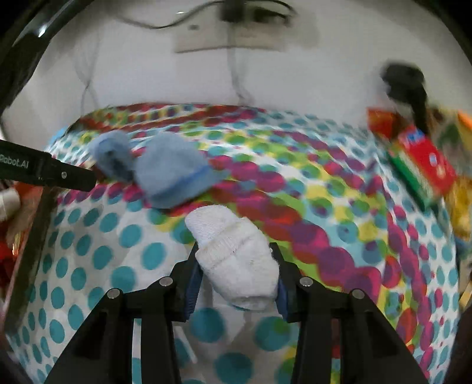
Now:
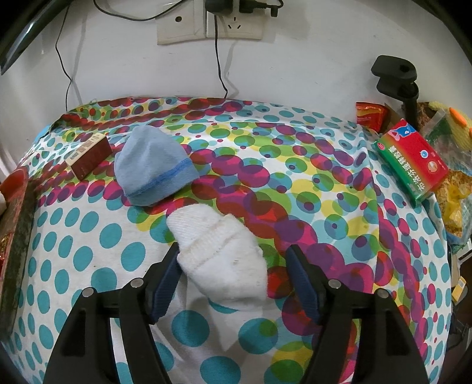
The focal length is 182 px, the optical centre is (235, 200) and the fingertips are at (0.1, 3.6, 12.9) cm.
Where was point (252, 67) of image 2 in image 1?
[266, 75]
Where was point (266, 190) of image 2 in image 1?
[281, 195]
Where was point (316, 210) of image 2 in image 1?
[329, 215]
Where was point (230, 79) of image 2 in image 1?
[245, 86]
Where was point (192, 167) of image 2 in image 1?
[210, 172]
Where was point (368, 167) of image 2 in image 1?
[378, 173]
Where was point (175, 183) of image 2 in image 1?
[194, 187]
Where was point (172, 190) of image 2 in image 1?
[191, 193]
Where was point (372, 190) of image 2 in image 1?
[382, 196]
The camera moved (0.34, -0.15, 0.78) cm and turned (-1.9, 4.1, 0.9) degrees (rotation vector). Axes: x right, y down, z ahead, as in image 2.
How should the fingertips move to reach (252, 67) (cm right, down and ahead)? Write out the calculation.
Same point in image 1: (266, 75)
Lens distortion: too large to triangulate
Depth by eye ≈ 23.0 cm
Right of the camera ≈ 2.7 cm
Down from the camera ≈ -21.0 cm
Offset = (right, down, depth) − fingertips = (2.7, -21.0, 23.0) − (0.1, 3.6, 12.9) = (2.6, -24.6, 10.1) cm
Between the fingers? no
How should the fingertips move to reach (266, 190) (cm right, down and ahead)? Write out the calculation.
Same point in image 1: (281, 195)
Lens distortion: small
Corrected for the turn = (281, 195) rotated by (1.9, -4.1, -0.9) degrees = (267, 188)
Parallax in y = 188 − 190 = -2 px, too small to triangulate
Depth by eye ≈ 15.7 cm
Right of the camera = (x − centre x) × depth ÷ focal length = (266 − 235) × 15.7 ÷ 182 = 2.7 cm
Down from the camera = (y − centre y) × depth ÷ focal length = (190 − 200) × 15.7 ÷ 182 = -0.9 cm
Offset = (right, down, depth) − fingertips = (2.7, -0.9, 15.7) − (0.1, 3.6, 12.9) = (2.6, -4.5, 2.8) cm
Between the fingers? no
